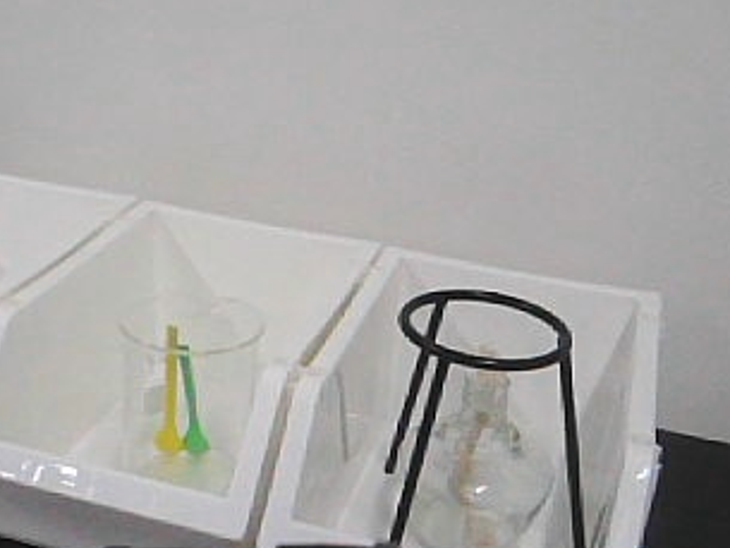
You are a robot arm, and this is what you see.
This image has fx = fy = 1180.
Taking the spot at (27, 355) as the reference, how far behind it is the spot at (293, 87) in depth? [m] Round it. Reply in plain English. 0.16 m behind.
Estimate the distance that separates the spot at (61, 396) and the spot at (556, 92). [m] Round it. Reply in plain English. Roughly 0.34 m.
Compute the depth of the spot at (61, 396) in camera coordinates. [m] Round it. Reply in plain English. Maybe 0.64 m.
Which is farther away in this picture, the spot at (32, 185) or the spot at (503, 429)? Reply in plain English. That's the spot at (32, 185).
